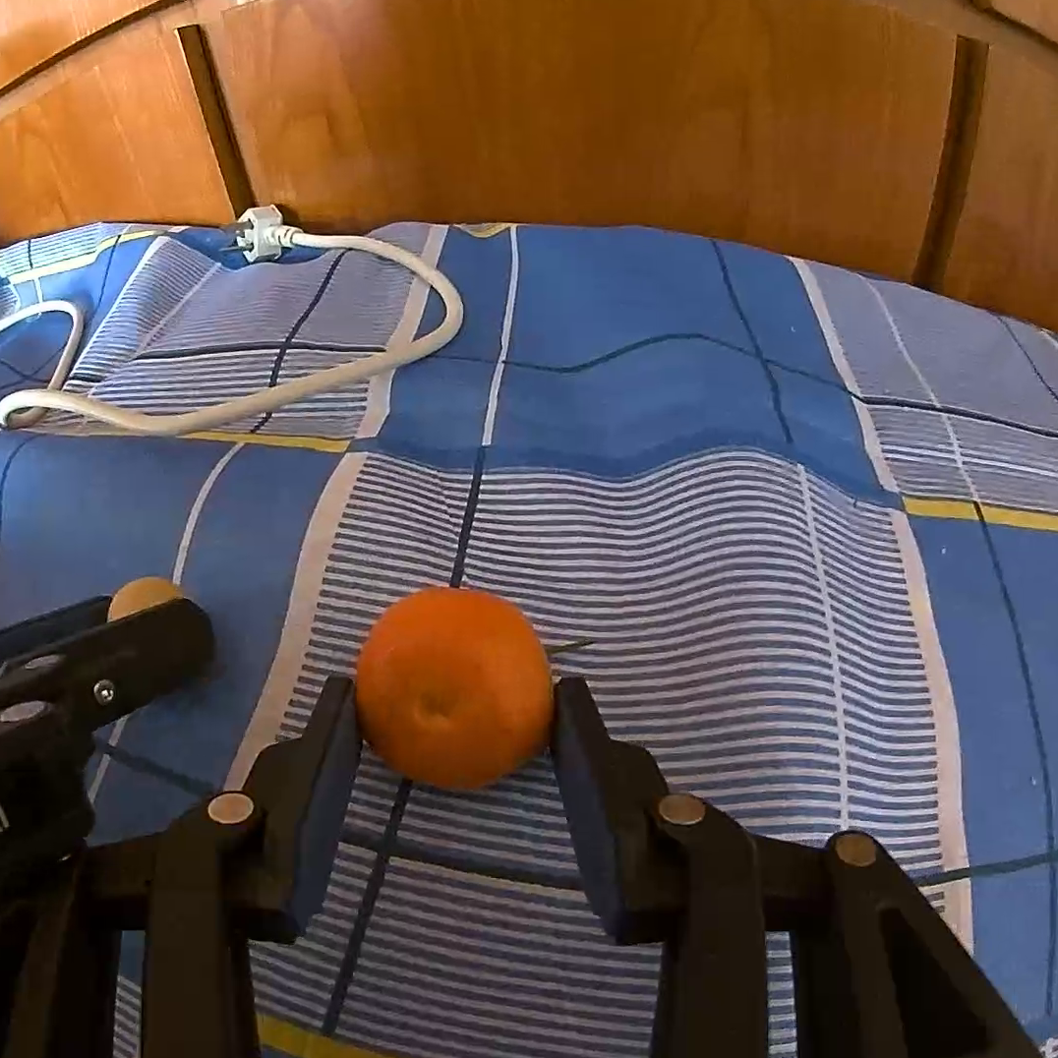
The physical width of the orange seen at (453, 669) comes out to 3.6 cm.
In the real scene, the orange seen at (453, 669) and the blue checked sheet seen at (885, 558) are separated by 12.2 cm, point to point.
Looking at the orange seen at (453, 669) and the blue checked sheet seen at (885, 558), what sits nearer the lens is the orange.
